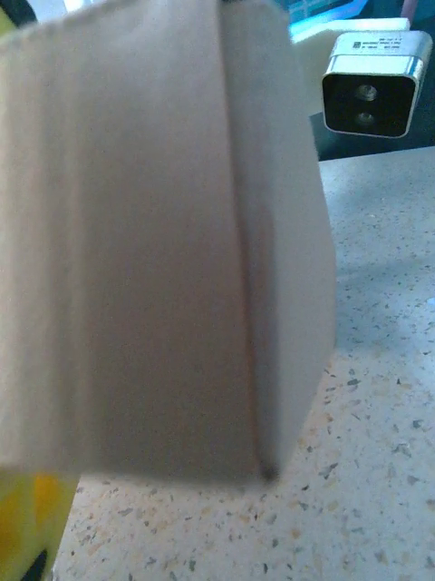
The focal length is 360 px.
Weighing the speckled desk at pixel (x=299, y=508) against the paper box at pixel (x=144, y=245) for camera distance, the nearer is the paper box.
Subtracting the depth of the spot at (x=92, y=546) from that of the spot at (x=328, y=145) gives five hundred seven millimetres.
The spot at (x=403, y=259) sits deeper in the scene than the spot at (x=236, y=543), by one hundred twenty-six millimetres.
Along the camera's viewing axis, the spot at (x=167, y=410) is forty-eight millimetres out.
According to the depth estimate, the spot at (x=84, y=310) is fifty-three millimetres from the camera.
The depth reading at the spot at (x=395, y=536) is eighty-eight millimetres.
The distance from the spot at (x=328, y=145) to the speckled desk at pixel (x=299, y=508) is six hundred twenty-four millimetres.
